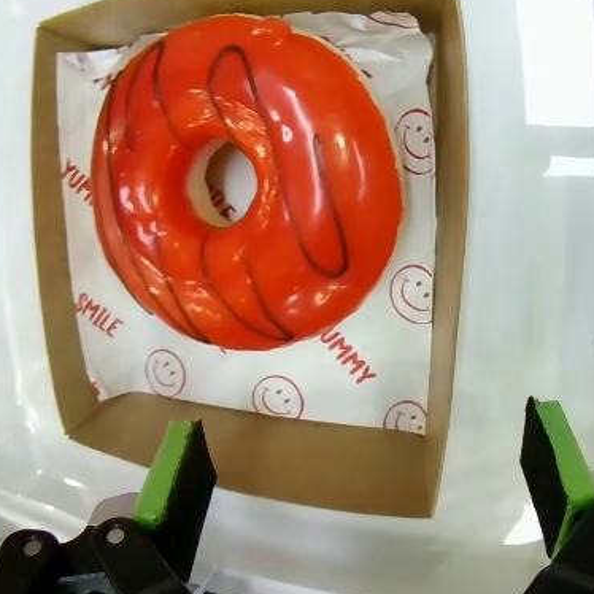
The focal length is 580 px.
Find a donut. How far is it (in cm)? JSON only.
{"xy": [262, 281], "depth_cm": 14.5}
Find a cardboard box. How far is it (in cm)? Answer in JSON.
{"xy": [354, 469], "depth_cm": 16.9}
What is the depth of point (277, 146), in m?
0.136
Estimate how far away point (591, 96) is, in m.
0.143
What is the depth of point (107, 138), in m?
0.151
